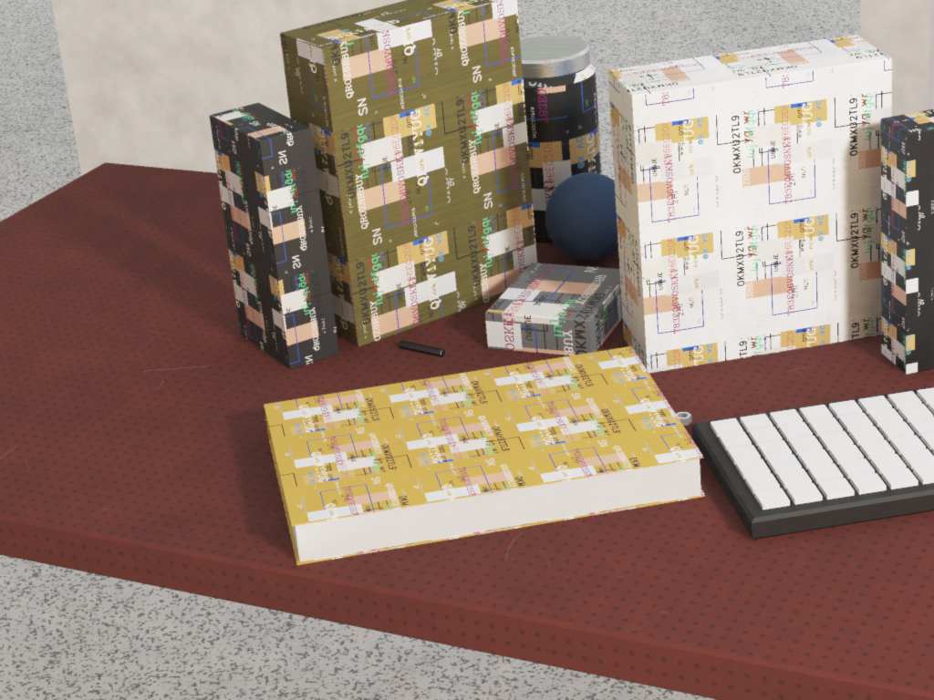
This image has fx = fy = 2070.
Q: distance from camera to the spot at pixel <911, 165>? Roughly is fine.
A: 1.3 m
Q: Does the gap between the lens and the book at <477, 454> exceed 2.2 m?
A: no
Q: The ball at <584, 216> is it farther from camera than the spot at pixel <641, 545>?
A: yes
Q: Which of the spot at pixel <73, 118> and the spot at pixel <823, 447> is the camera farther from?
A: the spot at pixel <73, 118>
Q: the depth at the box at <556, 310>? Roughly is fine.
A: 1.4 m
Q: Please report the distance between the lens and the spot at pixel <229, 192>. Roughly is fine.
A: 1.4 m
Q: What is the distance between the camera and the spot at pixel <858, 421>? Roughly is fine.
A: 1.3 m
Q: What's the distance from my viewpoint to the spot at pixel <209, 205>? Roughly is fine.
A: 1.8 m
